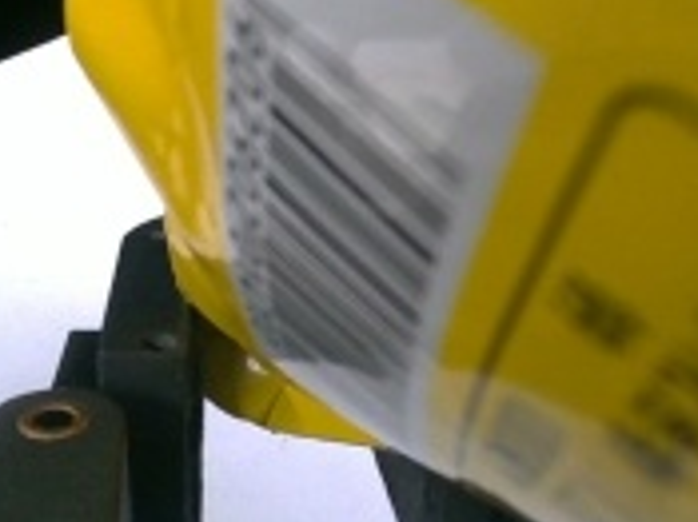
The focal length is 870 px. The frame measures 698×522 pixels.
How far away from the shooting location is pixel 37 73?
372 mm

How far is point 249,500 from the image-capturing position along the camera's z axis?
23.2 centimetres

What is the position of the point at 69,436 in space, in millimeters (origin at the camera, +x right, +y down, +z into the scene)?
(-24, 15, 72)

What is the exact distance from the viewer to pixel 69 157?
0.334 metres

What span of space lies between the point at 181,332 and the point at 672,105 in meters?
0.058

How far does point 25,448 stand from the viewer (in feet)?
0.231

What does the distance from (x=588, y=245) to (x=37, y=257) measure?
28.3cm

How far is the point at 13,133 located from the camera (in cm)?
34.8

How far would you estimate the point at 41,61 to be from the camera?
1.240 feet

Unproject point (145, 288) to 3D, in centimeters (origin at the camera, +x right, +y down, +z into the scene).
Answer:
(-2.3, 0.3, 9.5)

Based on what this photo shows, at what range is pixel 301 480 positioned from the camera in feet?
0.769

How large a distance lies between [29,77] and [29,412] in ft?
1.092

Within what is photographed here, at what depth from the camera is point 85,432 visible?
2.88 inches

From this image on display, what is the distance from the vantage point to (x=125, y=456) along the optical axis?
0.071 m

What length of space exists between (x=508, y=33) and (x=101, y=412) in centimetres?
5.1

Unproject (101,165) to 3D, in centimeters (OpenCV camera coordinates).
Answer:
(-9.7, -3.7, 32.8)
